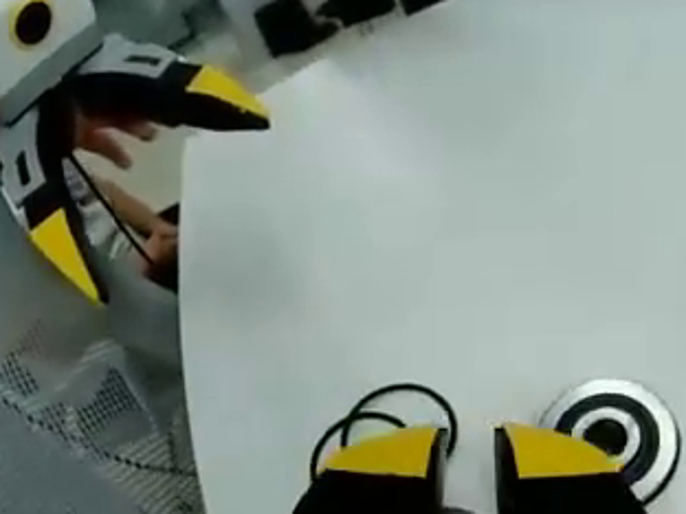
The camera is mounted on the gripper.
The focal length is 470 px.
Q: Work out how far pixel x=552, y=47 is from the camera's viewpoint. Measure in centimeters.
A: 29.9
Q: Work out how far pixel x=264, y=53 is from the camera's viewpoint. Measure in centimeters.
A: 350.1
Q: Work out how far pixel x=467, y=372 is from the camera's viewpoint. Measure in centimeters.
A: 16.4
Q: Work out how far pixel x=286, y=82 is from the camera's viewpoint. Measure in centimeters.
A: 50.5
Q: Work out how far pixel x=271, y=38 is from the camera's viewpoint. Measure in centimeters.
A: 335.3
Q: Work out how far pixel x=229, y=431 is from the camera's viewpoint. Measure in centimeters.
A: 19.9
